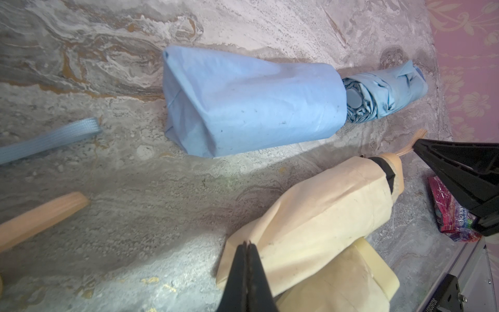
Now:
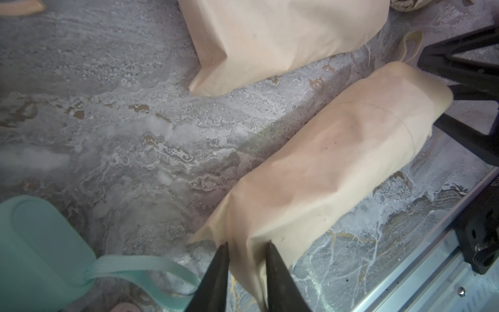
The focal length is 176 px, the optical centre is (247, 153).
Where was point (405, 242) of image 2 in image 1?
out of view
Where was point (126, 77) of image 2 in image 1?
[145, 250]
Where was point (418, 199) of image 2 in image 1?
out of view
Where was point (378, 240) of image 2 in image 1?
out of view
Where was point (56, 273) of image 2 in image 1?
out of view
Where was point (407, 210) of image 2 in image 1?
out of view
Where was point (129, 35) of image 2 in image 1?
[156, 210]
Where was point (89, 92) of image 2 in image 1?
[105, 269]
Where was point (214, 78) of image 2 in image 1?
moved
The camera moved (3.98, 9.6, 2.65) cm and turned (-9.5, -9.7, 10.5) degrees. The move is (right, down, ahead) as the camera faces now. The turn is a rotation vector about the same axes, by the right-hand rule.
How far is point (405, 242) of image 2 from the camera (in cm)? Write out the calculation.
Same point in image 1: out of view, so can't triangulate
Estimated depth ≈ 18.2 cm
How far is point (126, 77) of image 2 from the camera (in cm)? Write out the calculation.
Same point in image 1: (145, 250)
Lens distortion: small, but non-square pixels can throw off triangulation
Estimated depth ≈ 11.2 cm
